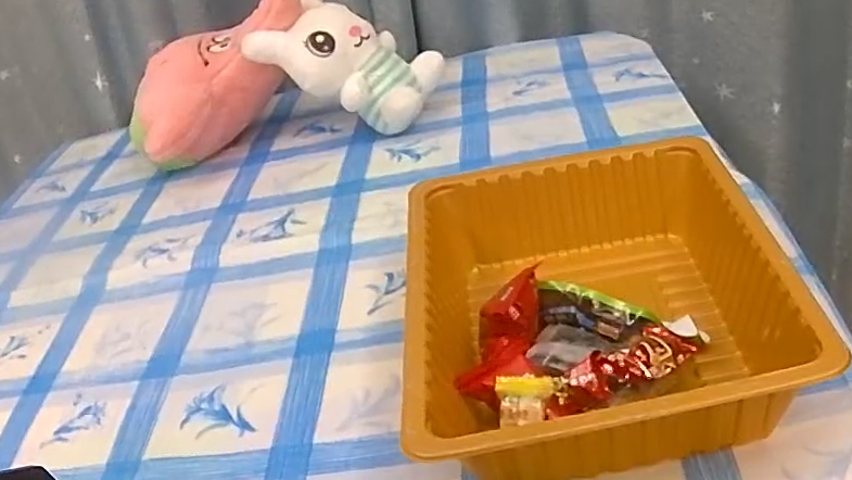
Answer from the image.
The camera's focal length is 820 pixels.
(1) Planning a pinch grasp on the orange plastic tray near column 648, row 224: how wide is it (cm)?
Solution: 20.9
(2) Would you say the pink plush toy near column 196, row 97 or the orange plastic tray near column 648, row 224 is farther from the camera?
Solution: pink plush toy
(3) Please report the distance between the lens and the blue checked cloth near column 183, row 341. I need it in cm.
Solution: 55.1
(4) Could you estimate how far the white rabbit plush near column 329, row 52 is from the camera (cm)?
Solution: 71.5
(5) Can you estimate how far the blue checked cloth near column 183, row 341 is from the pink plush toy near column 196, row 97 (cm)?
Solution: 30.8
